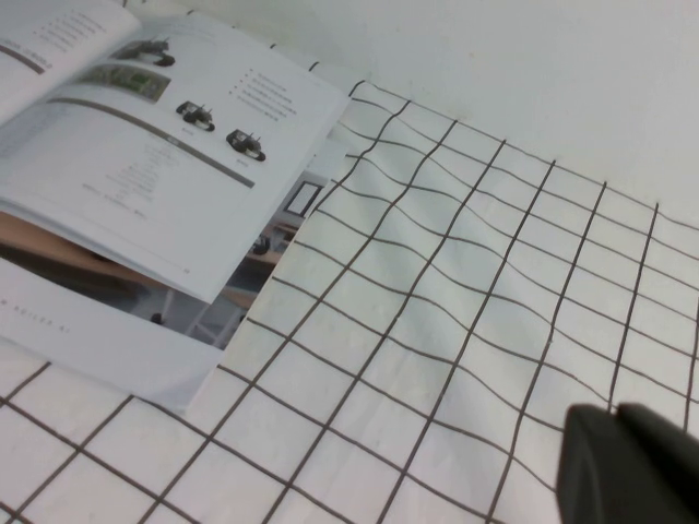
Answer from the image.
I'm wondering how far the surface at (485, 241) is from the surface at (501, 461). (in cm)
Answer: 17.9 cm.
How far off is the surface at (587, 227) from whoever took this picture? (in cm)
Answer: 52.7 cm.
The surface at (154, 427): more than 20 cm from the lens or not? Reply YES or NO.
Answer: YES.
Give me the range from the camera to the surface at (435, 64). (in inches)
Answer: 22.7 in.
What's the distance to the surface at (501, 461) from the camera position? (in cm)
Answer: 36.0 cm.
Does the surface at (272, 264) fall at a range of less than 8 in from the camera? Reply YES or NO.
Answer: NO.
